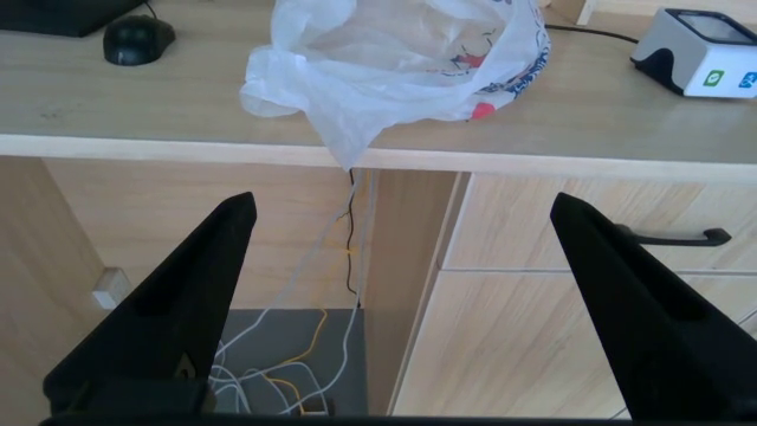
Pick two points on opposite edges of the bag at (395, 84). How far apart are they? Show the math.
Real size ~ 22.0 cm
Endpoints: (245, 84), (529, 84)
Size in pixels = 529 - 245 = 284 px
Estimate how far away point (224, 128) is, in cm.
29.0
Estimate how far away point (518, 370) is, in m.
0.53
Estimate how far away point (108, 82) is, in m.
0.33
